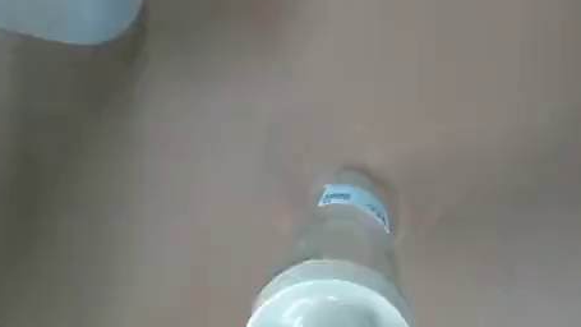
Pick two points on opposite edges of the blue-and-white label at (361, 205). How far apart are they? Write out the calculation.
True size ≈ 4.2 cm
Edge pixels: (325, 191), (387, 215)
Size in the image = √((387 - 325)² + (215 - 191)²) = 66 px
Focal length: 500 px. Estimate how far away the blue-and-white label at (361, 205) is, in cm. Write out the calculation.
Distance = focal length · true size / size in the image = 500 · 4.2 / 66 = 31.8 cm
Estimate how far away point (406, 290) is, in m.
0.397
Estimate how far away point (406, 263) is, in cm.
39.3
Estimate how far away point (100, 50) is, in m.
0.354
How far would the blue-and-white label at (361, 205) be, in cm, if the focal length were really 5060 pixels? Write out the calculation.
Distance = focal length · true size / size in the image = 5060 · 4.2 / 66 = 322.0 cm
